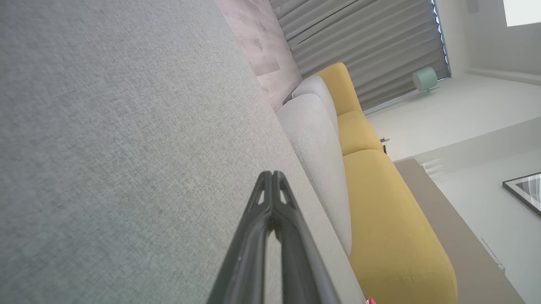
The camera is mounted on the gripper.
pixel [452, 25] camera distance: 2.68 m
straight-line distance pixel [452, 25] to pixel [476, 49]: 0.46 m
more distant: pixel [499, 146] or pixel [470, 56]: Pixel [470, 56]
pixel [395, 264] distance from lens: 0.76 m
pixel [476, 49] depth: 2.59 m
